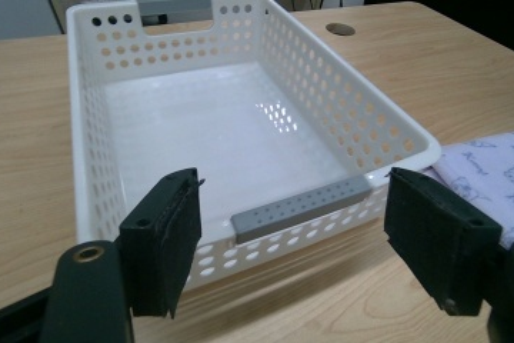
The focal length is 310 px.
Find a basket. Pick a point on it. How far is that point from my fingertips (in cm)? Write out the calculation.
Where the fingertips would meet: pixel (287, 192), depth ≈ 11.4 cm
Basket: pixel (233, 99), depth ≈ 34.9 cm
Forward = object depth − fingertip depth = 34.9 − 11.4 = 23.5 cm
Right of the fingertips ≈ -4.1 cm
Down from the fingertips ≈ -8.9 cm
Total distance = √(forward² + right² + down²) = √(23.5² + (-4.1)² + (-8.9)²) = 25.5 cm
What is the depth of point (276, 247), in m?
0.21
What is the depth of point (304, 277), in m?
0.22
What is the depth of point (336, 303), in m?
0.21
